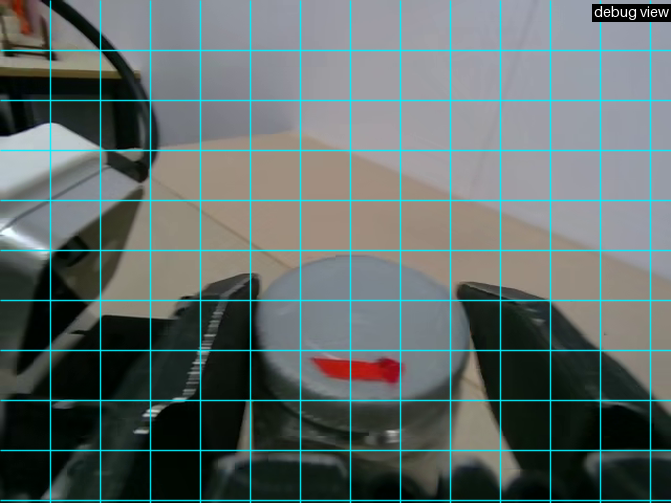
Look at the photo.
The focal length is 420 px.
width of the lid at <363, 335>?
4.1 centimeters
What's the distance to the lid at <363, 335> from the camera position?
8.3 centimeters
